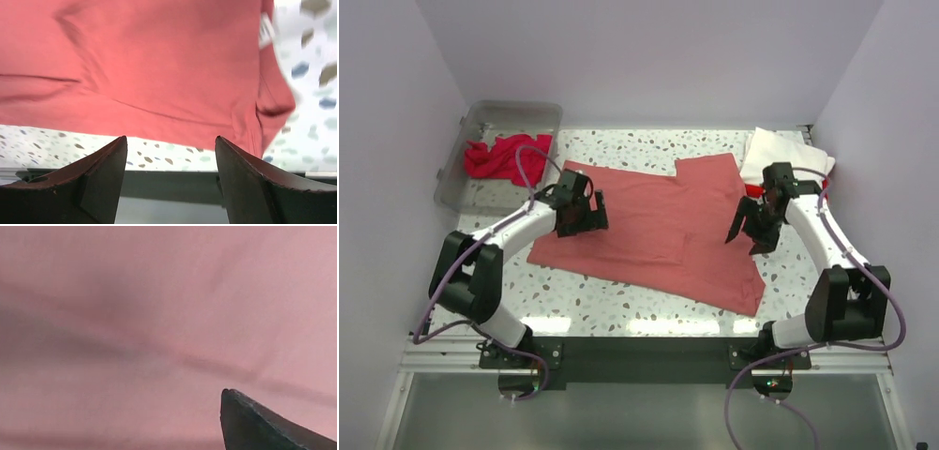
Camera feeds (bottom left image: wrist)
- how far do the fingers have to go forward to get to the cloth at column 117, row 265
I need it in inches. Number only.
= 2.5
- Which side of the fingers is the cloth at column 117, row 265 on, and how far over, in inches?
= 0.2 to the right
